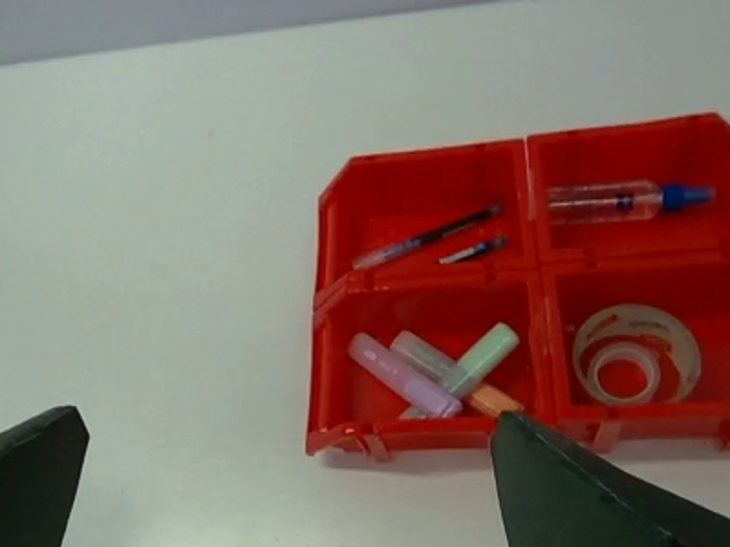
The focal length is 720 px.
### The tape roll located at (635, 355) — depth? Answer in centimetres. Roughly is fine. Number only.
55

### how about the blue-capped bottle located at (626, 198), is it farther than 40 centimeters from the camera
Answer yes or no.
yes

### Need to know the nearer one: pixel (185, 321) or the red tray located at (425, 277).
red tray located at (425, 277)

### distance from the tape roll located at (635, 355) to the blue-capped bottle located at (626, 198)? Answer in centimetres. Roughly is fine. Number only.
14

